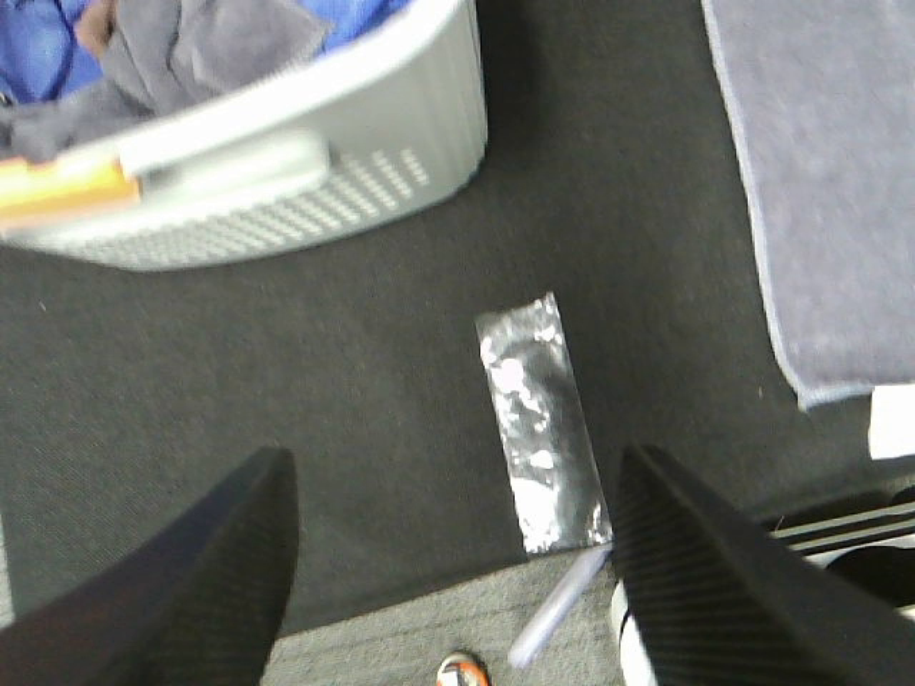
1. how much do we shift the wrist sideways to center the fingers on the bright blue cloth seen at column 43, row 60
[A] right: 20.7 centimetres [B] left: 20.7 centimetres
B
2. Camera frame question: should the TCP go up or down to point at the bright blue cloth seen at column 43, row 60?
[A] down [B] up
B
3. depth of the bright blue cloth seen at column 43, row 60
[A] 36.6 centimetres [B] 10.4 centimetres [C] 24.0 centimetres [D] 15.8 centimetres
A
